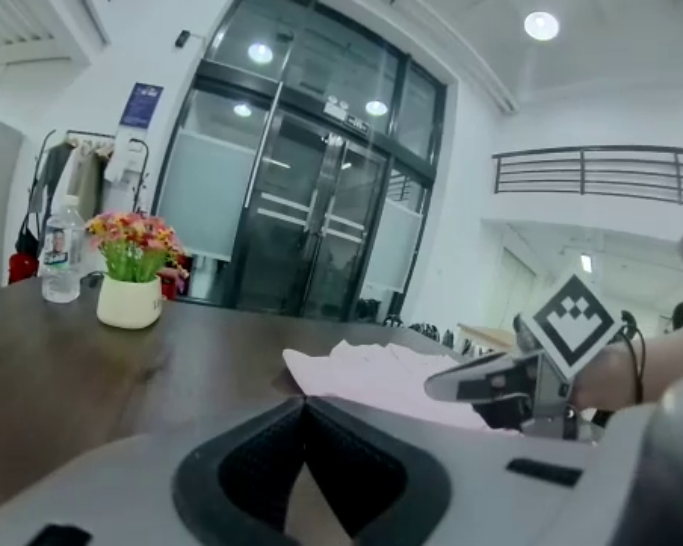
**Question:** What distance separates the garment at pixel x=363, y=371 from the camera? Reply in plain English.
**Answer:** 0.41 m from the camera.

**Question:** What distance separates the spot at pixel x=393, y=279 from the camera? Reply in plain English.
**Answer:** 3.48 m from the camera.

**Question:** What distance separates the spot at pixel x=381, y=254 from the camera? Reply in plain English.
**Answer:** 3.26 m from the camera.

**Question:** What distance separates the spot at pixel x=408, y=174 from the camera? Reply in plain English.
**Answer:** 3.29 m from the camera.

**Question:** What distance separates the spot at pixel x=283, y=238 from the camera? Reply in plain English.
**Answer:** 2.49 m from the camera.

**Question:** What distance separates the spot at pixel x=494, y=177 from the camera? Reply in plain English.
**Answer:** 3.79 m from the camera.

